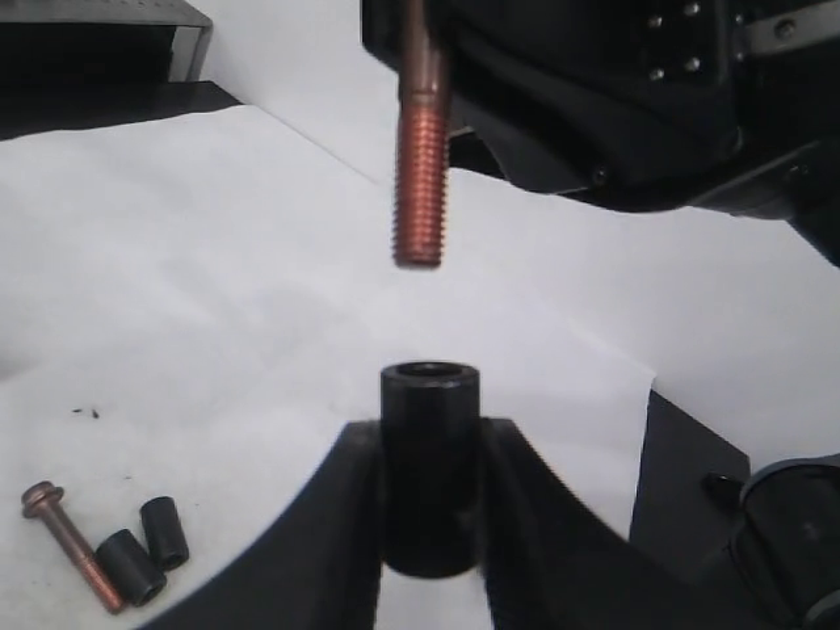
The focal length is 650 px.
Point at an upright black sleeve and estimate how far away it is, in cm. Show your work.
Pixel: (432, 490)
Edges: (430, 361), (430, 578)
Size in the image = 578 - 361 = 217 px
Real size: about 3.7 cm
Depth = focal length * real size / size in the image = 650 * 3.7 / 217 = 11.1 cm
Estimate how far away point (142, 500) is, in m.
0.353
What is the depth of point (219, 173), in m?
0.651
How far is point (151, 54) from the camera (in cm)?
74.0
